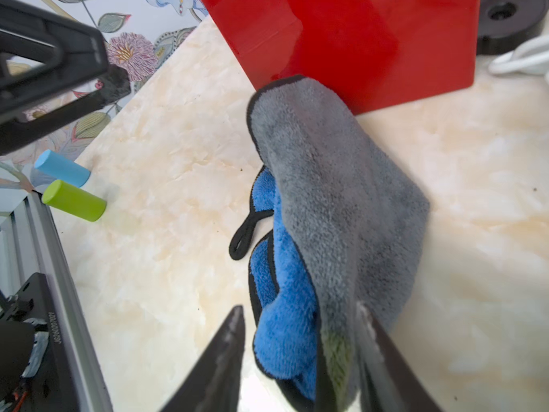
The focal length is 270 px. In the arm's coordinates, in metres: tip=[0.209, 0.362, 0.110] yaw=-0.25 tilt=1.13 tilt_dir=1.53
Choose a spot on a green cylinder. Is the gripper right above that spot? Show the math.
Green cylinder: pixel (74, 201)
Where the gripper would land: (320, 331)
Gap right in the picture ≈ -0.327 m
Gap up in the picture ≈ 0.148 m
Picture right, in the arm's axes = (cos(yaw), sin(yaw)) = (cos(-0.25), sin(-0.25)) = (0.969, -0.247)
Picture up, in the arm's axes = (-sin(yaw), cos(yaw)) = (0.247, 0.969)
Move = gap right * picture right + gap up * picture up = -0.327 * (0.969, -0.247) + 0.148 * (0.247, 0.969) = (-0.280, 0.224) m
Goal = tip + move = (0.209, 0.362) + (-0.280, 0.224) = (-0.071, 0.586) m
Length of the move = sqrt((-0.280)^2 + 0.224^2) = 0.359 m
Lined up (within 0.02 m)? 0.359 >= 0.02, so no
